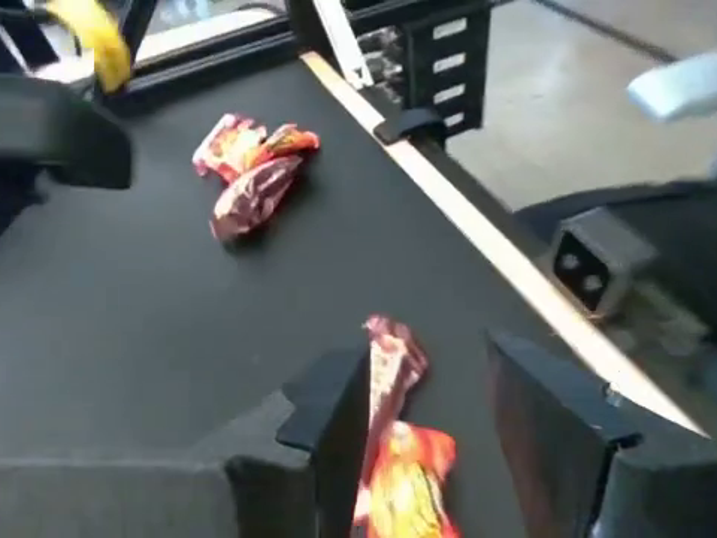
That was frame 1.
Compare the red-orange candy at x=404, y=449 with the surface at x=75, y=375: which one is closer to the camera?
the red-orange candy at x=404, y=449

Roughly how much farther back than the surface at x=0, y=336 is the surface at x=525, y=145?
1.33 m

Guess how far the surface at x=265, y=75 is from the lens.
0.53 m

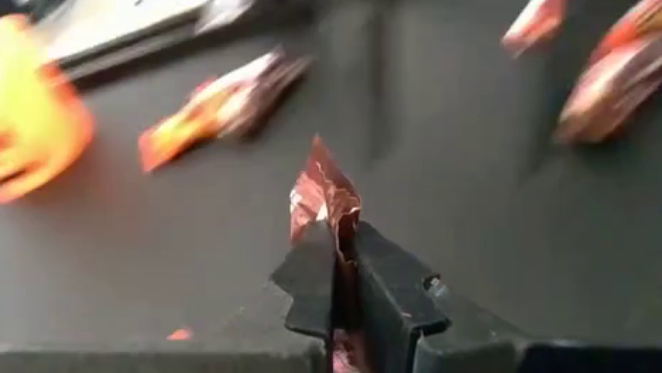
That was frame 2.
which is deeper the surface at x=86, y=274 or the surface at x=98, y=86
the surface at x=98, y=86

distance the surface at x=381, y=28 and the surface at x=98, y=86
0.49 m

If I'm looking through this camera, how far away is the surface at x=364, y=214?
0.29 m

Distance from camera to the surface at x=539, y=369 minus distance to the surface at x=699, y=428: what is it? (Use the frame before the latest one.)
-0.15 m

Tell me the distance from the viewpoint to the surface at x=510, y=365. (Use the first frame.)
0.09 m

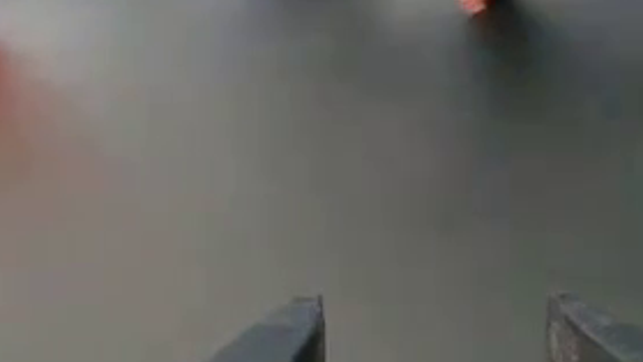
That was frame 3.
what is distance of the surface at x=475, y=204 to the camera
0.28 m

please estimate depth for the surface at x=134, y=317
0.27 m

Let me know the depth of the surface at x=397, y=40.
0.40 m

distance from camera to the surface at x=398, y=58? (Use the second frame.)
0.38 m

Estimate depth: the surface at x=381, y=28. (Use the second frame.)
0.17 m

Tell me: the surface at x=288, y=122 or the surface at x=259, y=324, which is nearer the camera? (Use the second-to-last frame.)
the surface at x=259, y=324

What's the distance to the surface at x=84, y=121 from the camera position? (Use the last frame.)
0.40 m

